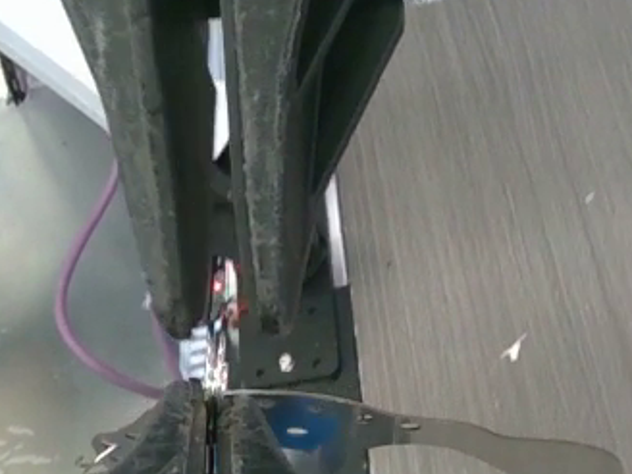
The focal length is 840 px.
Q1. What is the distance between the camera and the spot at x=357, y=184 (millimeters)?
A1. 636 mm

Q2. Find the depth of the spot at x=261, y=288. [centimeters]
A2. 13.5 cm

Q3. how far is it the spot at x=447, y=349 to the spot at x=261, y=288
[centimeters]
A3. 43.0 cm

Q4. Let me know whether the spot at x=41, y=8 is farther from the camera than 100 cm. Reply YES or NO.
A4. NO

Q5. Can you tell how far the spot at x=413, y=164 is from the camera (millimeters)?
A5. 632 mm

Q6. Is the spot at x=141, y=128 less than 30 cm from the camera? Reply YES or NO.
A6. YES

